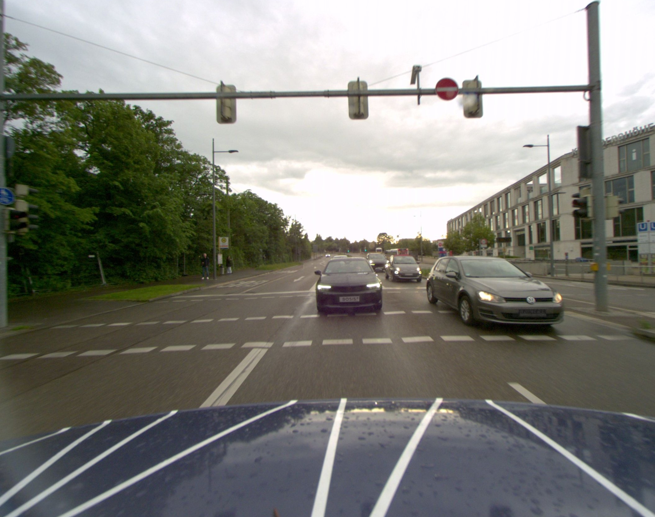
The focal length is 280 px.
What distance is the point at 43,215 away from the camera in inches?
389

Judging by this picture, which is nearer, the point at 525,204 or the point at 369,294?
the point at 369,294

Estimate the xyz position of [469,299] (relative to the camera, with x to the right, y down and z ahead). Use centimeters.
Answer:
(299, 87, 573)

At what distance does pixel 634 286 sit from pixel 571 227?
103 feet

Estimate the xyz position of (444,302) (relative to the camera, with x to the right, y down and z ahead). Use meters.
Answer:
(2.96, 1.10, 6.92)

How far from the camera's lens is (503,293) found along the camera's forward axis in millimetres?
5451

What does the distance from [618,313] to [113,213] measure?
21.6 metres

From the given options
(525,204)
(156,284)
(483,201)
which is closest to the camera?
(156,284)

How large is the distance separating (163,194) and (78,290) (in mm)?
7342

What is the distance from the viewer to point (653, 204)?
3010 centimetres

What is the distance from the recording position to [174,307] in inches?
417

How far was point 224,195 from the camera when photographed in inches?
1214

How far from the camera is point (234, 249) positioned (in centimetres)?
3802

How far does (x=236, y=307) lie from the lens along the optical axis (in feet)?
33.1

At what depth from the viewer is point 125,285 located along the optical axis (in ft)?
57.3

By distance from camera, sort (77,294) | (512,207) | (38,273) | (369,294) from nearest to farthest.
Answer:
(369,294) < (77,294) < (38,273) < (512,207)

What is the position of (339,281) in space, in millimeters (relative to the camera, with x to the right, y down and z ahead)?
(334, 570, 6910)

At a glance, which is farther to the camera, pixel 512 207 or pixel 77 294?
pixel 512 207

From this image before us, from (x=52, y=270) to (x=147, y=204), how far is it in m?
5.84

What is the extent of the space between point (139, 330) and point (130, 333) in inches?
6.6

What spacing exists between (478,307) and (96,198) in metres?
19.8

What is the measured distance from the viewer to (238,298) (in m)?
12.2

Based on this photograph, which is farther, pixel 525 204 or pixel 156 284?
pixel 525 204
